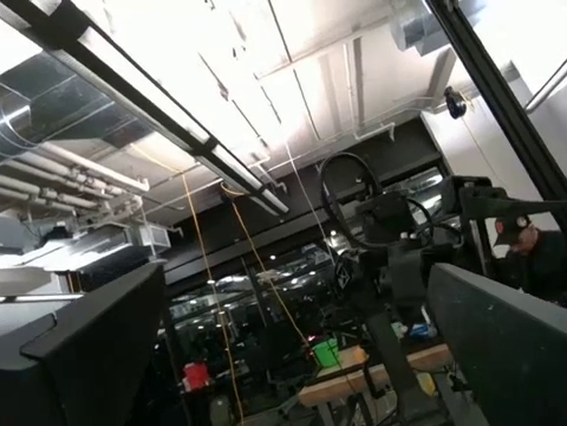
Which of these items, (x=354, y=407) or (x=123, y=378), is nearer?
(x=123, y=378)

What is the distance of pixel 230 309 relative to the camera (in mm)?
5109

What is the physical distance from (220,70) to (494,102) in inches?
113.42

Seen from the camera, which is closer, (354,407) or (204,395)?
(354,407)

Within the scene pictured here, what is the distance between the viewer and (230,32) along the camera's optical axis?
2.887 meters

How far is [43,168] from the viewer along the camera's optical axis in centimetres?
324.4

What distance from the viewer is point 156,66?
289.0cm

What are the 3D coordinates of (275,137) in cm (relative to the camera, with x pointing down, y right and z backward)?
(-89.9, -10.1, -460.8)

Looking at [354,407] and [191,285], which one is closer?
[354,407]

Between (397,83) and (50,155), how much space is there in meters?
3.689

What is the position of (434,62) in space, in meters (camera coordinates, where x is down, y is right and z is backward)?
(-1.673, 1.666, -4.316)

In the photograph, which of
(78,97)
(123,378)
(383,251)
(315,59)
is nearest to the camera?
(123,378)

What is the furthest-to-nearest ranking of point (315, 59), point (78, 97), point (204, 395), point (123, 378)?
1. point (204, 395)
2. point (315, 59)
3. point (78, 97)
4. point (123, 378)

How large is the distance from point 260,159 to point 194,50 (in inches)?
83.68

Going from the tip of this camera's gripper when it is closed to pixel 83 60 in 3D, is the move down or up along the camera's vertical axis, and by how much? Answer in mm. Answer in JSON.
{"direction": "up", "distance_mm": 609}

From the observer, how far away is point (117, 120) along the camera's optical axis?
2280 mm

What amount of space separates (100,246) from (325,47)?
11.993ft

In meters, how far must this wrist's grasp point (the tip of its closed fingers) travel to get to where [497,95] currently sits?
0.706

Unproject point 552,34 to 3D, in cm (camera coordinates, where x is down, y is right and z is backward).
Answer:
(-170.5, 257.1, -376.2)

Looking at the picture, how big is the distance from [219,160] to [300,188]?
2.827m

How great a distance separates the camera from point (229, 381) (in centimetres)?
480.7

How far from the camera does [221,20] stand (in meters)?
2.748

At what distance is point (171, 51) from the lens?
2820 mm

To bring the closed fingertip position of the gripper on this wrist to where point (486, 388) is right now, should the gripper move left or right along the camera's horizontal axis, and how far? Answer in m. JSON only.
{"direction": "right", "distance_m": 0.040}

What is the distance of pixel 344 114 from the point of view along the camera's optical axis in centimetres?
470.3

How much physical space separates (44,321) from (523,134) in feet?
2.511

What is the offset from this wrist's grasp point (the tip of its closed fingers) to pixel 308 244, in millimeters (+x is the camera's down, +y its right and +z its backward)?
(407, 330, -5125)
